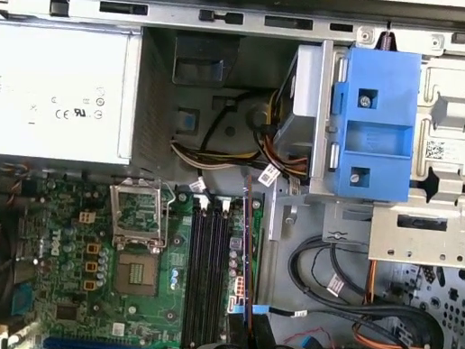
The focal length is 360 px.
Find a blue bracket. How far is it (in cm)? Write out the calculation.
Position in the image: (373, 111)
Edge pixels: (365, 199), (380, 51)
Span in the image = sqrt((380 - 365)^2 + (199 - 51)^2) = 149 px
True span: about 8.1 cm
Depth = focal length * true span / span in the image = 360 * 8.1 / 149 = 19.6 cm
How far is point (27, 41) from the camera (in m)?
0.208
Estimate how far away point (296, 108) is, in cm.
20.5
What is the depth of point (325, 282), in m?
0.360
